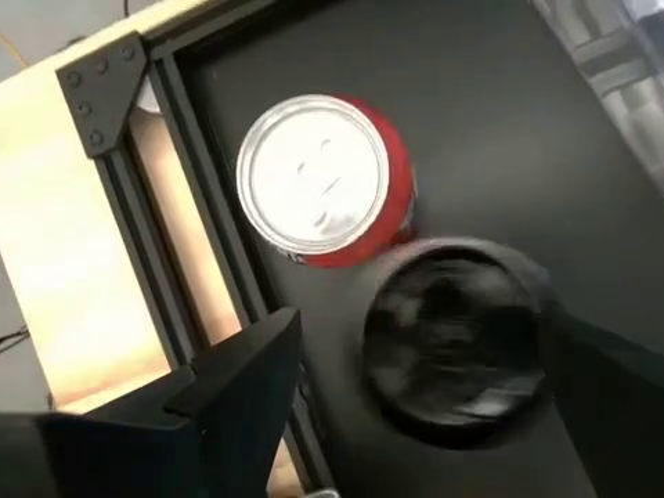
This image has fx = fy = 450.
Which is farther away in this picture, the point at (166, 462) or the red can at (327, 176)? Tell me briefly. the red can at (327, 176)
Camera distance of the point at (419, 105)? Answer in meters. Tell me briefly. Roughly 0.268 metres.
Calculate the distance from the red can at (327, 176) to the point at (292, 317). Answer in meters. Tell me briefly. Estimated: 0.067 metres.
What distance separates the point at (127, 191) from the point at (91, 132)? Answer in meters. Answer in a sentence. I get 0.042 metres.
